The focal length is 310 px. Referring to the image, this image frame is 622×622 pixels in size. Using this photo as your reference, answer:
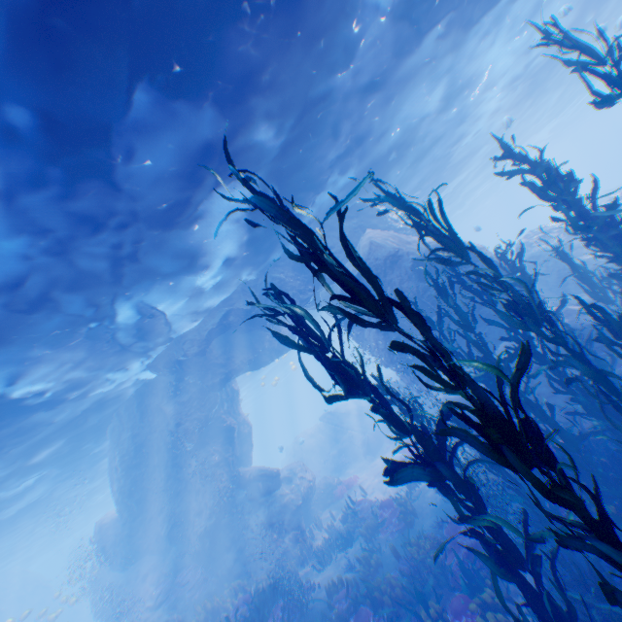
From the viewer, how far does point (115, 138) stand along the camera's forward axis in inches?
254

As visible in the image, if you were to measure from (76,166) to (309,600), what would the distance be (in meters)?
14.9

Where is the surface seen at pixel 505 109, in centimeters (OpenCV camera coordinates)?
(1348, -1395, 2152)

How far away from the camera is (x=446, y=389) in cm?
280

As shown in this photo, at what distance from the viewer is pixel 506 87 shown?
60.5 ft

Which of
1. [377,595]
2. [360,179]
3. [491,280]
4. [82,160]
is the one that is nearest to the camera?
[491,280]

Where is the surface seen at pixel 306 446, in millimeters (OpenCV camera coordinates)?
(-432, 13391, 30719)

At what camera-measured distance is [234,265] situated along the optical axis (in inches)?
557

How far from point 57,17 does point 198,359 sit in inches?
575

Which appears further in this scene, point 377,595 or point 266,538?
point 266,538

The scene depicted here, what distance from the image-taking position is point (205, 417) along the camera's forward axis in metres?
18.2

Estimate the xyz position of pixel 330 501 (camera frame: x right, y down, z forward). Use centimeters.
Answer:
(126, 1204, 1961)

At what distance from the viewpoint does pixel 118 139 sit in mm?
6496

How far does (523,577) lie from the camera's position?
395 centimetres

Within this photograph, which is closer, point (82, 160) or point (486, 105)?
point (82, 160)

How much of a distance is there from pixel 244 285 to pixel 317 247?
1358 cm

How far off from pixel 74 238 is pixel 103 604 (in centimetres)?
2799

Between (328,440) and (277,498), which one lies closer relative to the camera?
(277,498)

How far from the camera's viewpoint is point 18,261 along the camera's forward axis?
723cm

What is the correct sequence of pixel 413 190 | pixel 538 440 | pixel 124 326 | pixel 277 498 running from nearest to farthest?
pixel 538 440, pixel 124 326, pixel 277 498, pixel 413 190

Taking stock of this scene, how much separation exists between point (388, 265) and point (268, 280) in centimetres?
631

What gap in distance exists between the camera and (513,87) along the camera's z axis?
1919 centimetres

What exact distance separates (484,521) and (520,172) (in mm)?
7163
